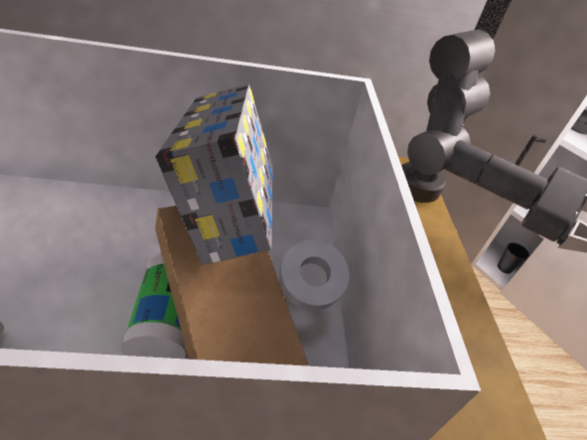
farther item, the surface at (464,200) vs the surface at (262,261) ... The surface at (464,200).
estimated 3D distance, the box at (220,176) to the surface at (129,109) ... 29.7 centimeters.
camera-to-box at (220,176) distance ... 31.3 centimeters.
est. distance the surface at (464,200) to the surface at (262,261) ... 102.4 centimeters.
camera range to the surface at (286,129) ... 56.1 centimeters.
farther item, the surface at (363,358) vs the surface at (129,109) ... The surface at (129,109).
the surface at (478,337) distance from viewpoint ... 52.9 centimeters.
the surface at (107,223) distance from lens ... 56.7 centimeters.
